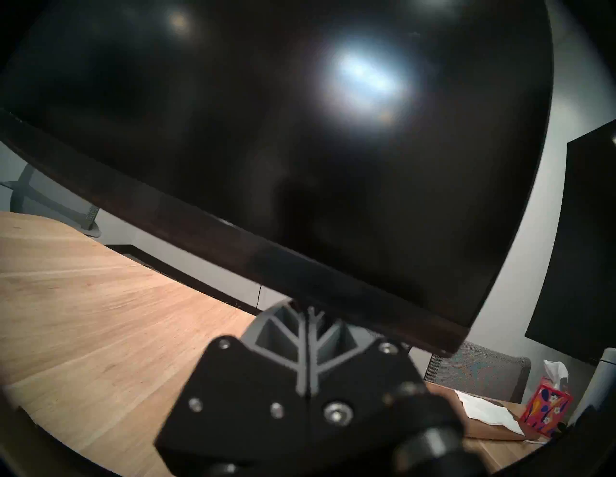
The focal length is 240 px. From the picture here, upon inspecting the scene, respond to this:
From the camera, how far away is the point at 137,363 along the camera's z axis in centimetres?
25.0

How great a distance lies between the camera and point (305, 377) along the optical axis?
62mm

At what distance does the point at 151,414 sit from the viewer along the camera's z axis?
19.1 cm

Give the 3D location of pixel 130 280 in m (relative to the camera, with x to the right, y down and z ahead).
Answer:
(-0.360, 0.097, 0.444)

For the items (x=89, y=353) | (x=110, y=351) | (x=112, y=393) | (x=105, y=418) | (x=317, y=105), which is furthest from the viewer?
(x=110, y=351)

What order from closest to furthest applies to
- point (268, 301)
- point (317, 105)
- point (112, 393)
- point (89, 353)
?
point (317, 105) → point (112, 393) → point (89, 353) → point (268, 301)

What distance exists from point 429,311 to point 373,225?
3.7 centimetres

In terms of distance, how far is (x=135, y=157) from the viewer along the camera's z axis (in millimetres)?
69

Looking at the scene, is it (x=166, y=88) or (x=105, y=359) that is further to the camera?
(x=105, y=359)

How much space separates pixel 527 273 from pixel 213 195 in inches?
68.24

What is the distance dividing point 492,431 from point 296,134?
63.9 cm

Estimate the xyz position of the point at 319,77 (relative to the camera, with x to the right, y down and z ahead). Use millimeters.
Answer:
(4, -46, 65)

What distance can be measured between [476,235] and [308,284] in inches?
2.34

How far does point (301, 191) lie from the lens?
7.2 centimetres

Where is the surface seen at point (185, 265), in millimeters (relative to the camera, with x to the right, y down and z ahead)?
(-1229, 327, 2341)

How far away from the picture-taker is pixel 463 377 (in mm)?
615

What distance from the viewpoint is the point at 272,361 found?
6.7cm

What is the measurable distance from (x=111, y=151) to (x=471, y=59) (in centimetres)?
12.2

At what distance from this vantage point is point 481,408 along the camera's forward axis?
1.440ft

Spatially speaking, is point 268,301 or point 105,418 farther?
point 268,301

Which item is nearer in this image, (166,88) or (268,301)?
(166,88)

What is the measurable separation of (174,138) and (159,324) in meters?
0.39

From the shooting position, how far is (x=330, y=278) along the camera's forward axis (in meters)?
0.08
